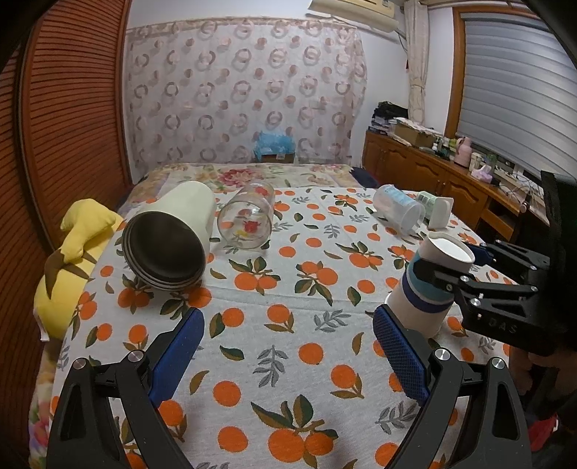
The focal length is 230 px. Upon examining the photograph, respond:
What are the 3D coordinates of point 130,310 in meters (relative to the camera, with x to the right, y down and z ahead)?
(-0.164, 0.076, 0.182)

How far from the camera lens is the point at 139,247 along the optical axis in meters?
0.209

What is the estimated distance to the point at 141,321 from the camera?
17.4cm

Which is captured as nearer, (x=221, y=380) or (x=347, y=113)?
(x=221, y=380)

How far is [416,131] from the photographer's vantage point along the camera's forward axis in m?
1.510

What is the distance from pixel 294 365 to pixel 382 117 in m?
2.437

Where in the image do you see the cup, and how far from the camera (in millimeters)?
(429,287), 153 millimeters

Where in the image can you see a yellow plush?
(69,261)

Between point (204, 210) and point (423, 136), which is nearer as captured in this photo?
point (204, 210)

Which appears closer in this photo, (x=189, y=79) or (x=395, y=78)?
(x=189, y=79)

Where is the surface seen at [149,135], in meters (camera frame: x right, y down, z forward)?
(-1.333, -0.970, 1.722)

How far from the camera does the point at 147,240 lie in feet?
0.731

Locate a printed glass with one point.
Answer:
(249, 221)

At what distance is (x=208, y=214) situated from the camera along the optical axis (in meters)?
0.244

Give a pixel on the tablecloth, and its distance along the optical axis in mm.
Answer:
(290, 327), 191 mm

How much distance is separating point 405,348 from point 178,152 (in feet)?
7.552

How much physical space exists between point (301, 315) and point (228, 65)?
7.188ft

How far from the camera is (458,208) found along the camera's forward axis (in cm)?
118.8

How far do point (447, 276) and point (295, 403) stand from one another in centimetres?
14.7

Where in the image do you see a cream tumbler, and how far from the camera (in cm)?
(172,235), 24.9 cm

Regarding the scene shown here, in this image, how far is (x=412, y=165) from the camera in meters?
1.603

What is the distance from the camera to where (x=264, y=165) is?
1464 mm
